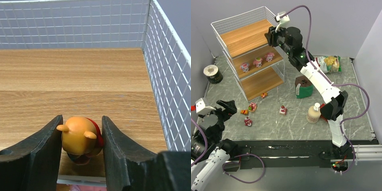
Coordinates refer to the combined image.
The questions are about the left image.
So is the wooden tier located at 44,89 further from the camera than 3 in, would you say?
Yes
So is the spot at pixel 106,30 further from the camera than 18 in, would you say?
No
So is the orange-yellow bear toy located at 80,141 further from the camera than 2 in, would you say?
Yes
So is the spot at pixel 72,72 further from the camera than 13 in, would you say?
No
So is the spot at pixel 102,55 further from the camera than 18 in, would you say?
No
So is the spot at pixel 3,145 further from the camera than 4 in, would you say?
Yes
